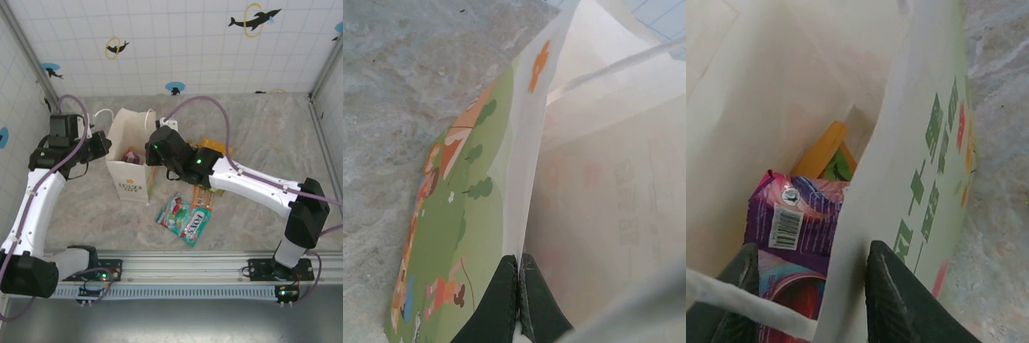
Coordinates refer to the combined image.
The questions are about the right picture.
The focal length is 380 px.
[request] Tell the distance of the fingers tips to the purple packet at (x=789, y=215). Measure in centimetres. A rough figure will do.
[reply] Around 12 centimeters to the purple packet at (x=789, y=215).
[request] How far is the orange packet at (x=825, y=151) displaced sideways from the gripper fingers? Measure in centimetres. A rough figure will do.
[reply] Something like 1 centimeter right.
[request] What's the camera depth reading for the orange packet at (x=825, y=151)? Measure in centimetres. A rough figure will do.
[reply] Roughly 28 centimeters.
